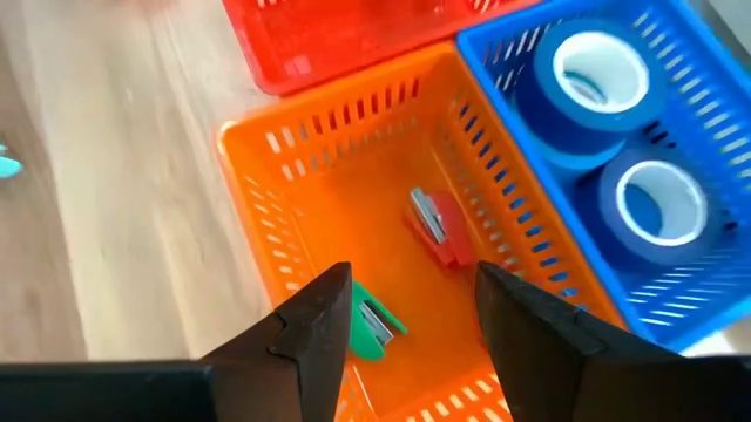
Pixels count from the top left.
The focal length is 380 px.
How far is the red staple remover at (x=437, y=226) laterally from where the fingertips are? Answer: Right: 0.017 m.
Give the along-axis distance from the fingertip plane to the blue basket at (x=694, y=127). Answer: 0.098 m.
Does pointing the jaws straight at the blue basket at (x=694, y=127) require an upward or a downward shift in the gripper camera image? Answer: Up.
Does the blue basket at (x=694, y=127) appear on the left or right relative to the tool tip? Answer: Right.
How far is the red staple remover at (x=437, y=226) in front of your fingers, counting only the gripper's forward direction? Answer: 0.083 m.
